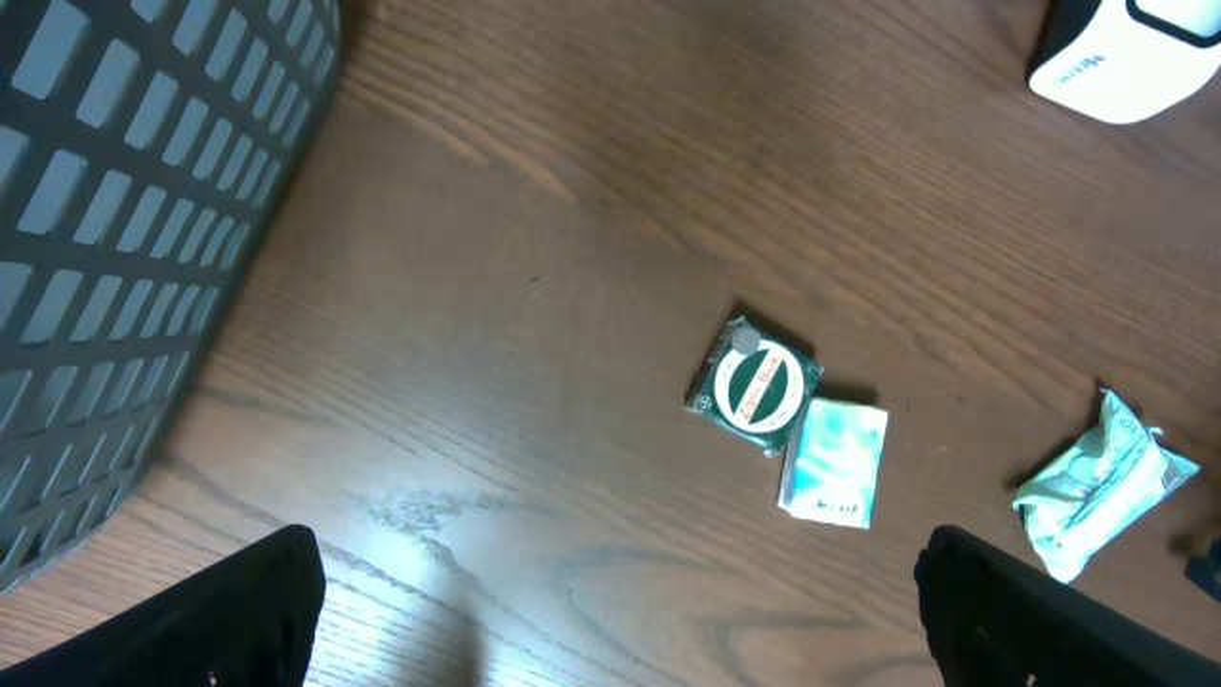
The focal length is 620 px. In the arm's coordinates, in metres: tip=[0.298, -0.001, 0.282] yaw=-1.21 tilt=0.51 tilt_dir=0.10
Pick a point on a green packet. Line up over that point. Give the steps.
Green packet: pixel (752, 390)
Where the gripper would land: (545, 415)
Gap right in the picture ≈ 0.124 m
Gap up in the picture ≈ 0.019 m
Picture right, in the arm's axes = (cos(yaw), sin(yaw)) = (cos(-1.21), sin(-1.21)) = (0.353, -0.936)
Picture up, in the arm's axes = (-sin(yaw), cos(yaw)) = (0.936, 0.353)
Move = gap right × picture right + gap up × picture up = 0.124 × (0.353, -0.936) + 0.019 × (0.936, 0.353) = (0.062, -0.109) m
New position = tip + move = (0.298, -0.001) + (0.062, -0.109) = (0.360, -0.110) m
Length of the move = √(0.062² + (-0.109)²) = 0.125 m
Lined up to begin with (within 0.02 m)? 0.125 ≥ 0.02, so no
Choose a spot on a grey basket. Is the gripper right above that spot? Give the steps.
Grey basket: pixel (166, 92)
Where the gripper would land: (545, 415)
Gap right in the picture ≈ -0.139 m
Gap up in the picture ≈ 0.124 m
Picture right, in the arm's axes = (cos(yaw), sin(yaw)) = (cos(-1.21), sin(-1.21)) = (0.353, -0.936)
Picture up, in the arm's axes = (-sin(yaw), cos(yaw)) = (0.936, 0.353)
Move = gap right × picture right + gap up × picture up = -0.139 × (0.353, -0.936) + 0.124 × (0.936, 0.353) = (0.067, 0.174) m
New position = tip + move = (0.298, -0.001) + (0.067, 0.174) = (0.365, 0.173) m
Length of the move = √(0.067² + 0.174²) = 0.186 m
Lined up (within 0.02 m)? 0.186 ≥ 0.02, so no
